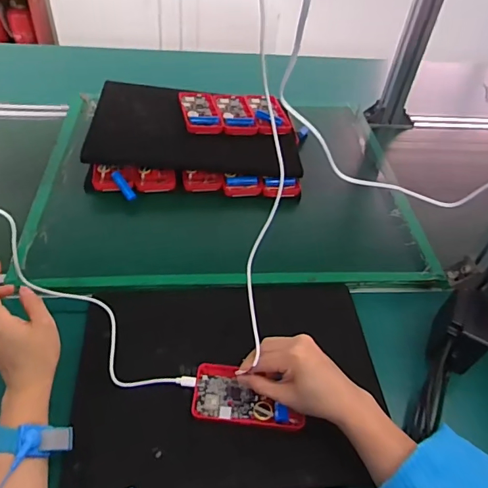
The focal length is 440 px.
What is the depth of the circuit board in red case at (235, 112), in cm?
81.1
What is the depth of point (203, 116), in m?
0.795
